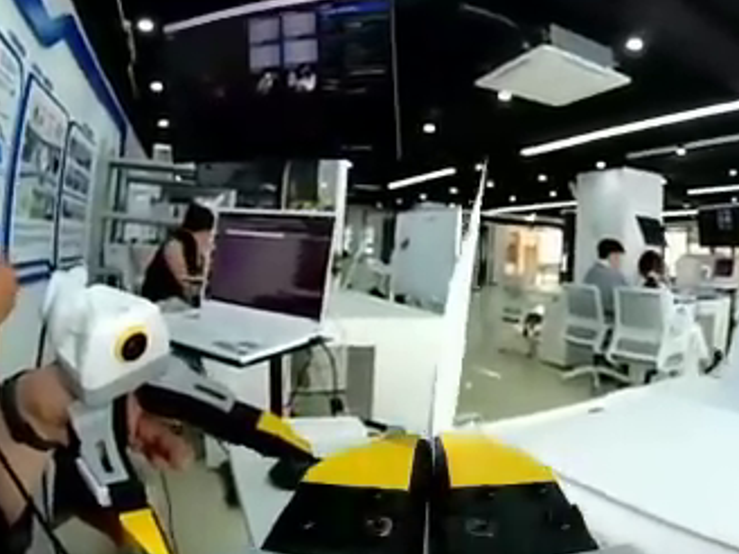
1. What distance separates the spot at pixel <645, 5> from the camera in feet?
8
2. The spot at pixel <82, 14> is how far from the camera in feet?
9
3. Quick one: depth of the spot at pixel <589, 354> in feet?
12
